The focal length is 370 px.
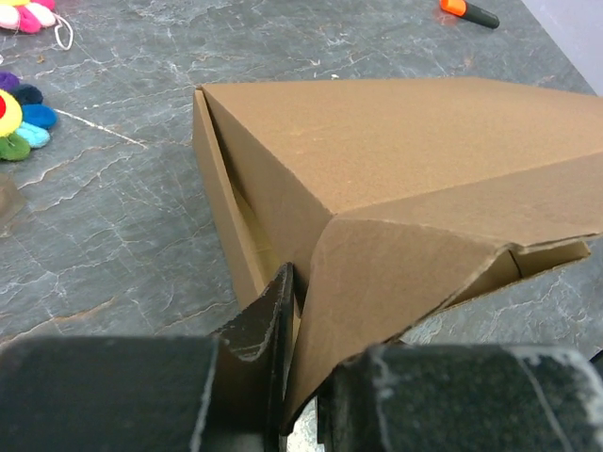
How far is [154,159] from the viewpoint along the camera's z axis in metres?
0.272

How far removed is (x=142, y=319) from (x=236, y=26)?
0.970ft

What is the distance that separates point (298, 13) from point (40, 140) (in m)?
0.300

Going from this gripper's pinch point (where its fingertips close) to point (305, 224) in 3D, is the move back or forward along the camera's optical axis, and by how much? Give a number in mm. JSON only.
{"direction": "back", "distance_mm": 28}

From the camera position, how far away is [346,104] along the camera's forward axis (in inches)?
8.09

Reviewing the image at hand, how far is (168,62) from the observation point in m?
0.316

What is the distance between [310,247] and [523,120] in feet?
0.479

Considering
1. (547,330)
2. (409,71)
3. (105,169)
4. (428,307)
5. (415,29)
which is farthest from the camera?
(415,29)

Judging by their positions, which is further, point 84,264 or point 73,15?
point 73,15

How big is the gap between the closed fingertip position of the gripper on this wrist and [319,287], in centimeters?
5.3

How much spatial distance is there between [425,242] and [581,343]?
375mm

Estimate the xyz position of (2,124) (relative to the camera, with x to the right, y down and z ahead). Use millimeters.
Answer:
(-190, -64, 228)

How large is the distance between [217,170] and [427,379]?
187 millimetres

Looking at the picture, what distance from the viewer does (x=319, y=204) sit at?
0.110 m

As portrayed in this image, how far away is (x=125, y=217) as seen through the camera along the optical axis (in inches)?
9.69

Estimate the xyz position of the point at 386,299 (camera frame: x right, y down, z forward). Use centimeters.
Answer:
(1.6, 1.4, 7.2)

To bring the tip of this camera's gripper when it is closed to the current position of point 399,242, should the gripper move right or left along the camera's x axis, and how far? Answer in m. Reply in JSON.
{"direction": "right", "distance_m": 0.021}

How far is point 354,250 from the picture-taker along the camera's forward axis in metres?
0.087

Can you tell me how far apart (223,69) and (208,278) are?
0.652 feet

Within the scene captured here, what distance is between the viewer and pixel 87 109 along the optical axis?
27.0 centimetres

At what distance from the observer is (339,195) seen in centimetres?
11.3

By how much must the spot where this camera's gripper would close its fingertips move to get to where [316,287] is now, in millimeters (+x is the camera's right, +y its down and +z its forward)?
(4, -3, -51)

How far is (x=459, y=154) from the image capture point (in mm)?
140

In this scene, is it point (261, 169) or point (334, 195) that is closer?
point (334, 195)

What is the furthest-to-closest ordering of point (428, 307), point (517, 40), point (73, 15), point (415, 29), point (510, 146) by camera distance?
point (517, 40) > point (415, 29) > point (73, 15) > point (510, 146) > point (428, 307)

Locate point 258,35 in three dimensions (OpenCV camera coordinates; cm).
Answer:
(-4.9, -19.5, 37.2)

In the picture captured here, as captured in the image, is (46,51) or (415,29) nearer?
(46,51)
